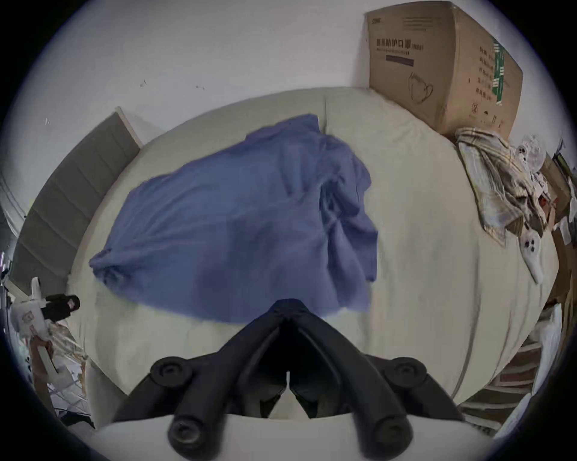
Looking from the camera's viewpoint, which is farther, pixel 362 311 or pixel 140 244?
pixel 140 244

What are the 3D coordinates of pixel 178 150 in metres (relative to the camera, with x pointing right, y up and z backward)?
(-0.393, 0.289, -0.485)

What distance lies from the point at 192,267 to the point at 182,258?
0.03 meters

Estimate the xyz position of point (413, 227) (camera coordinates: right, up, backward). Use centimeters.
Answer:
(17.5, 0.5, -19.6)

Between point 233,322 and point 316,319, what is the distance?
12.7 cm

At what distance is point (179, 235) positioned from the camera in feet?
0.81

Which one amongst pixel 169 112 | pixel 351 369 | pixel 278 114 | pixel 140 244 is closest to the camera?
pixel 351 369

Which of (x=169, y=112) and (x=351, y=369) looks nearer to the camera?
(x=351, y=369)

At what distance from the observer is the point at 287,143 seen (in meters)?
0.32

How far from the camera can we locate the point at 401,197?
0.23 metres

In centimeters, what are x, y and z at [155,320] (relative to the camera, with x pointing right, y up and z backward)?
(-20.1, -13.7, -18.3)

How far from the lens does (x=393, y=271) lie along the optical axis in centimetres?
17.2

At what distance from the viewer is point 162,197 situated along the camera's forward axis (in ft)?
1.10

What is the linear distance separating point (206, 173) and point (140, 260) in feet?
0.75

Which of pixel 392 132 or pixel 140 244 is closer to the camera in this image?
pixel 140 244

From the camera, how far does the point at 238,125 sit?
1.591ft

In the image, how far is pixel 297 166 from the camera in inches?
11.19

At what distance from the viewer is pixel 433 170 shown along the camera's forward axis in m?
0.25

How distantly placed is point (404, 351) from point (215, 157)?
49.9 cm

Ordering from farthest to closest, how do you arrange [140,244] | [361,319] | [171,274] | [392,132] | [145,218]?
[392,132] → [145,218] → [140,244] → [171,274] → [361,319]

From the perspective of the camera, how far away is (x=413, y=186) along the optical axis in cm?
23.4

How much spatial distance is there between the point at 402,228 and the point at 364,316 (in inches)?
5.08

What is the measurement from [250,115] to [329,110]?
286 mm
